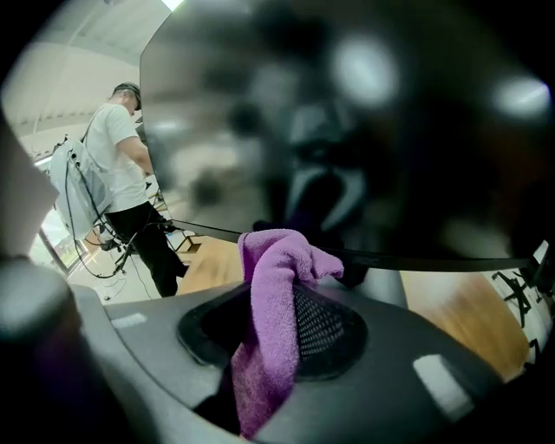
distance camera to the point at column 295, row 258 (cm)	9.6
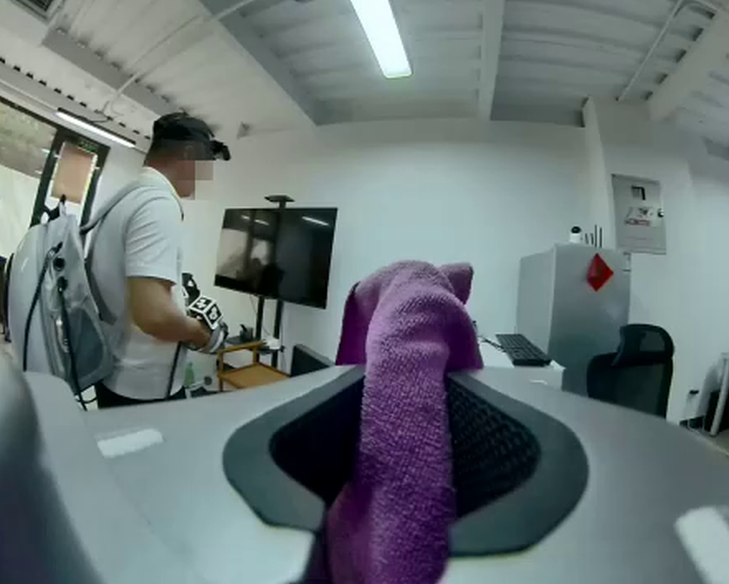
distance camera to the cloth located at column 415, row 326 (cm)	9.4
